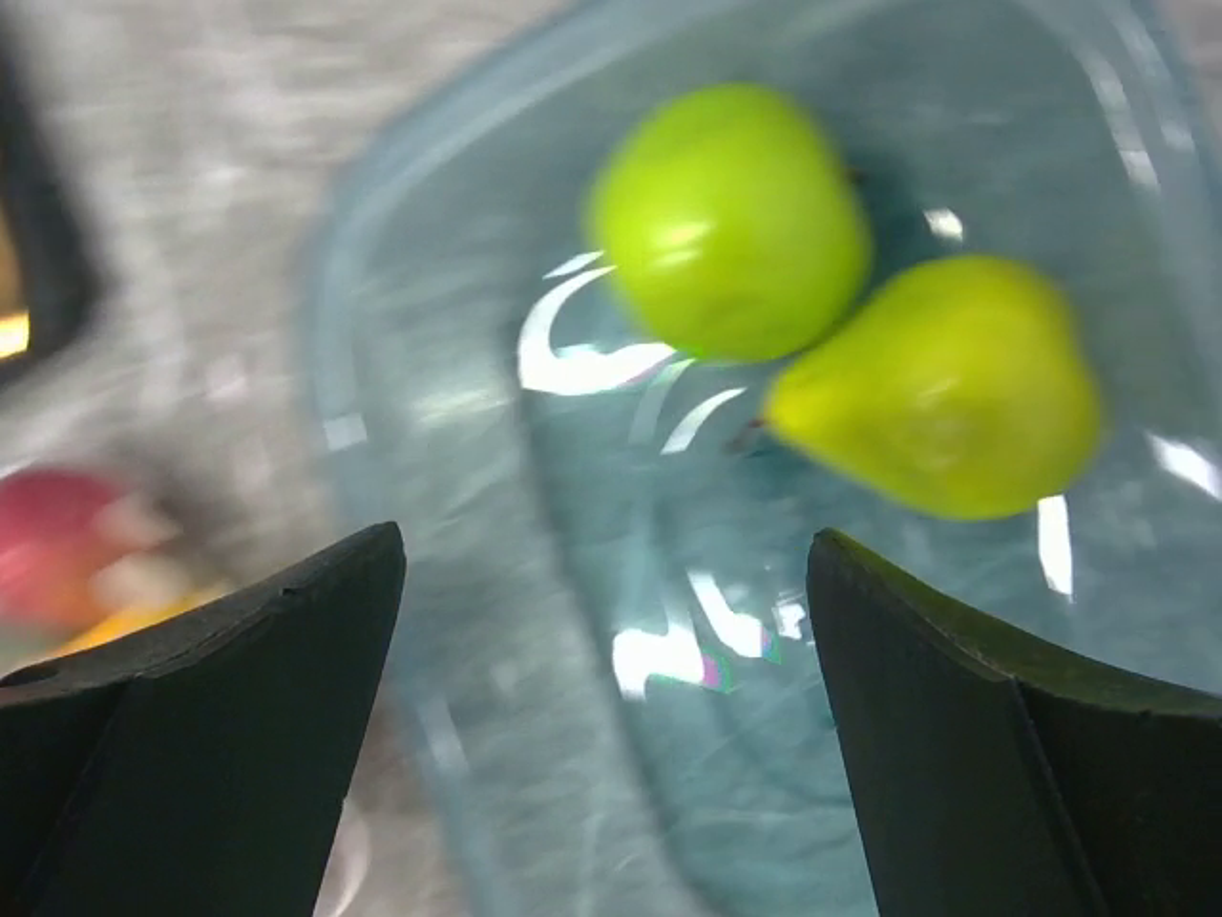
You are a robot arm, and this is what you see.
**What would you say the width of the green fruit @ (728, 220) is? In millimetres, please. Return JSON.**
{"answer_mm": 69}

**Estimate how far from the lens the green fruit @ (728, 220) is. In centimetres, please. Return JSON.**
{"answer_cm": 19.2}

